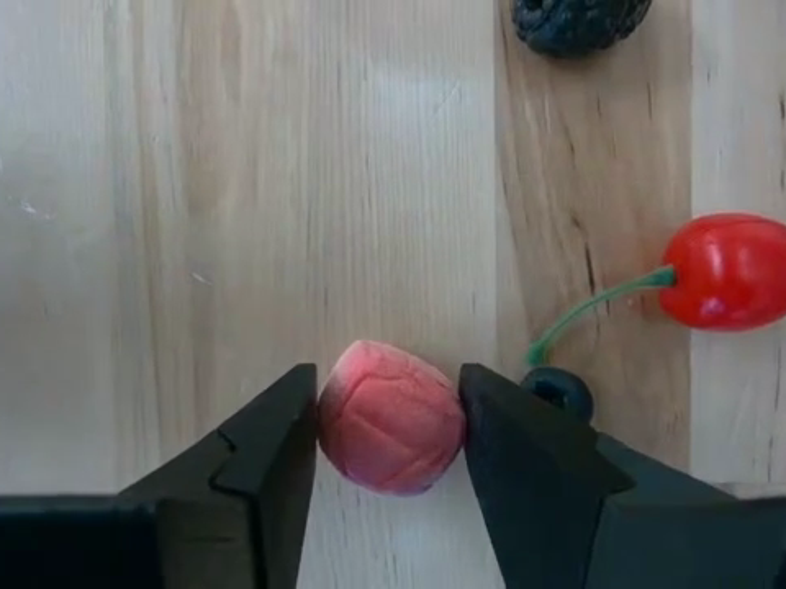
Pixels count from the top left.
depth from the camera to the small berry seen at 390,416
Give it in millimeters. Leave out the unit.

96

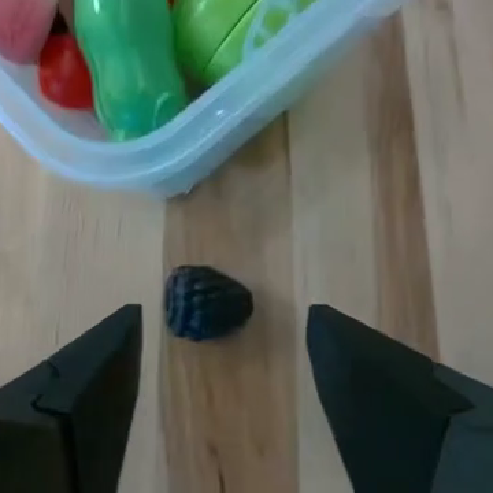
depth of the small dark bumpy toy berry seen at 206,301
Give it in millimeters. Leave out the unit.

128

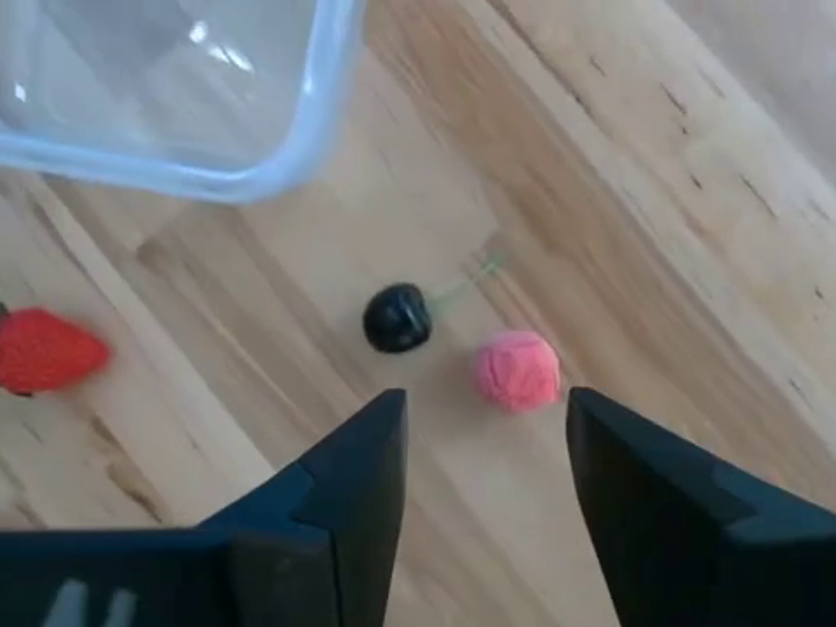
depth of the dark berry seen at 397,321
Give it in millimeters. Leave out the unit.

199

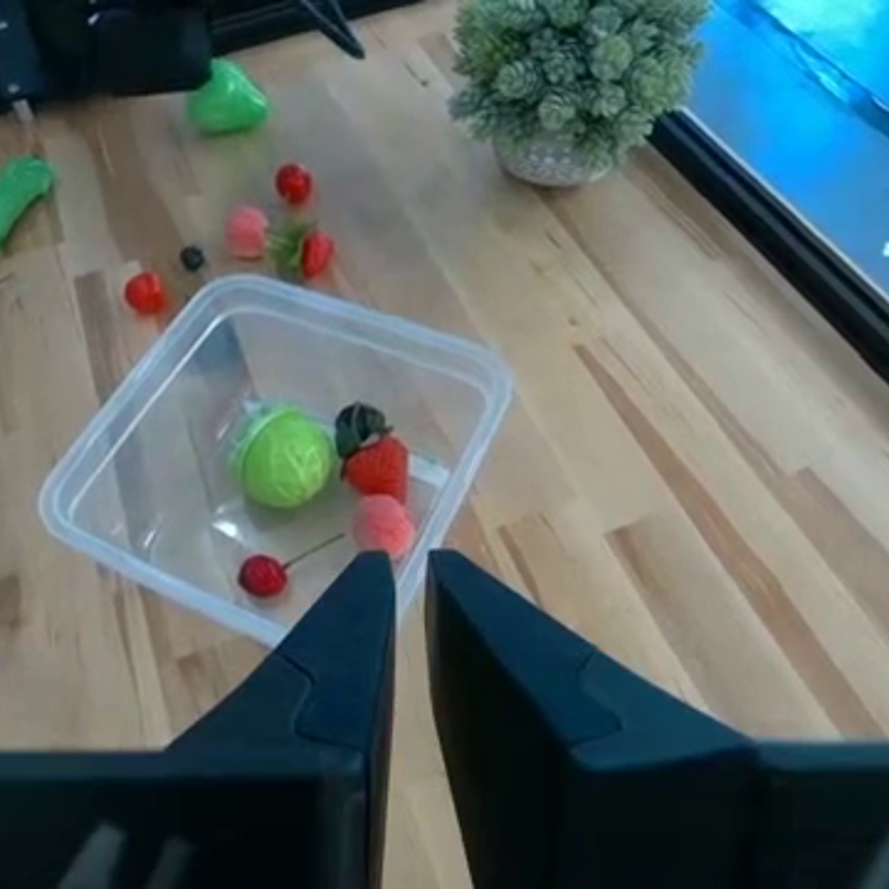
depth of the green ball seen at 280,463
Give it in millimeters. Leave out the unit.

388

